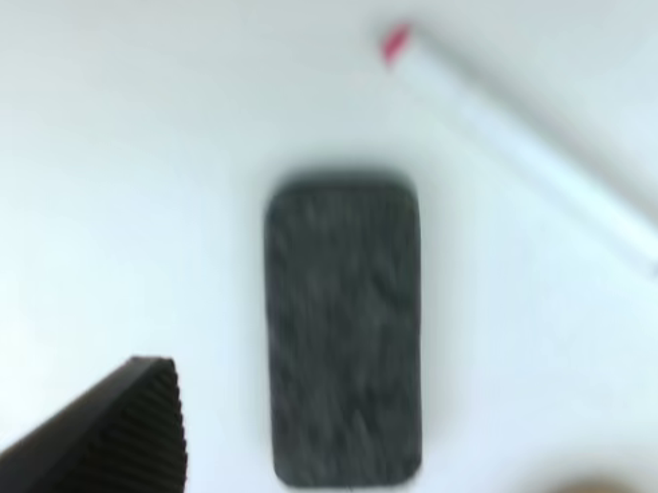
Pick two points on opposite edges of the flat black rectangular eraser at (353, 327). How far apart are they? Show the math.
Actual size ~ 5.0 cm
Edge pixels: (267, 328), (420, 327)
Size in pixels = sqrt((420 - 267)**2 + (328 - 327)**2) = 153 px
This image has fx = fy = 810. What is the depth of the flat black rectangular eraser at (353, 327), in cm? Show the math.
Distance from the camera = focal length * actual size / size in pixels = 810 * 5.0 / 153 = 26.5 cm
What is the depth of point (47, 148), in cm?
26.7
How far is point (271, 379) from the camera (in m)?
0.275
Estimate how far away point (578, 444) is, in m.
0.303
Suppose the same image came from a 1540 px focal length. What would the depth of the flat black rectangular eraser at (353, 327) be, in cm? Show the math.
Distance from the camera = focal length * actual size / size in pixels = 1540 * 5.0 / 153 = 50.3 cm
